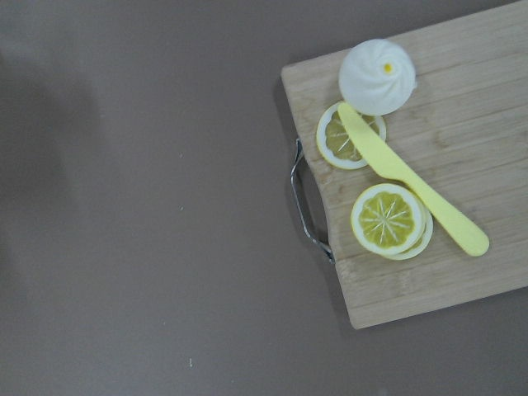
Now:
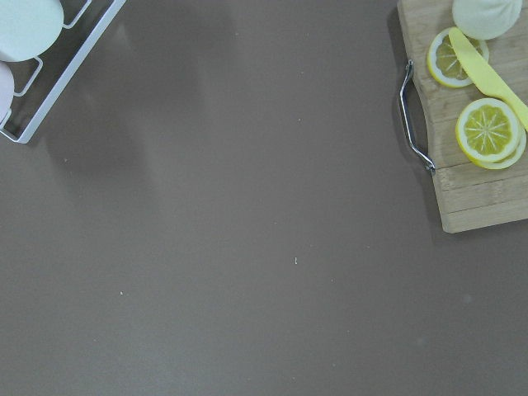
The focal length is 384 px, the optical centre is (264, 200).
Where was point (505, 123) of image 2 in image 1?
[406, 210]
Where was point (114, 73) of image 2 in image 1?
out of view
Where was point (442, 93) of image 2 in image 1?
[336, 176]
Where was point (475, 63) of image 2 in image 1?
[370, 142]
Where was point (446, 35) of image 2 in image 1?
[335, 112]
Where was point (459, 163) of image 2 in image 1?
[360, 253]
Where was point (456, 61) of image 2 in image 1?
[348, 140]
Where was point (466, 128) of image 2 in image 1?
[362, 219]
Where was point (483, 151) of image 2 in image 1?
[382, 243]
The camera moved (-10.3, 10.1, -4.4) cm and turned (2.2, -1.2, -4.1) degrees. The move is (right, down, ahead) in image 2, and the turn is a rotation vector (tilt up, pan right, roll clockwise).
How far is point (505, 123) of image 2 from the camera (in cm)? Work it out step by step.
Same point in image 1: (406, 210)
Lens distortion: small
With the camera's turn undone = (406, 210) rotated by (-2.2, 1.2, 4.1) degrees = (414, 235)
Disparity in y = 235 − 123 = 112 px
Pixels from centre = 235 − 200 = 35 px
Depth = (focal length × move down − pixels from centre × move ahead) / disparity = (384 × 10.1 − 35 × (-4.4)) / 112 = (3878.4 − (-154)) / 112 = 4032.4 / 112 = 36.0 cm
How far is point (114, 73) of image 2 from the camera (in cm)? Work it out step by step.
Same point in image 1: out of view, so can't triangulate
Estimated depth ≈ 40.5 cm
